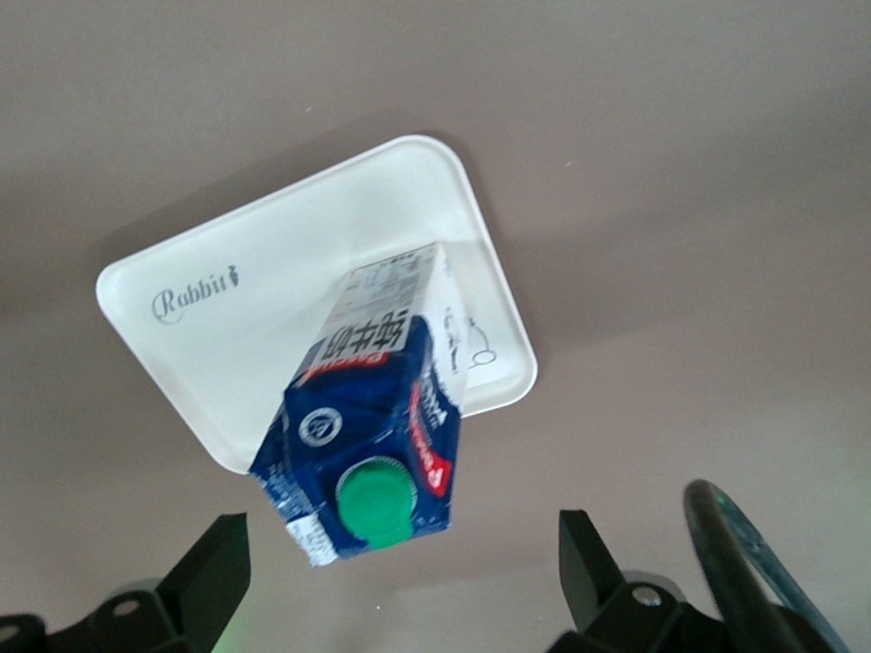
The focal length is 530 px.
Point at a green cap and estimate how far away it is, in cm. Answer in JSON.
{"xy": [376, 493], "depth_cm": 21.5}
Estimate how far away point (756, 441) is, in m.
0.432
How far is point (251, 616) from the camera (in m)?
0.609
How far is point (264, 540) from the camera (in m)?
0.542
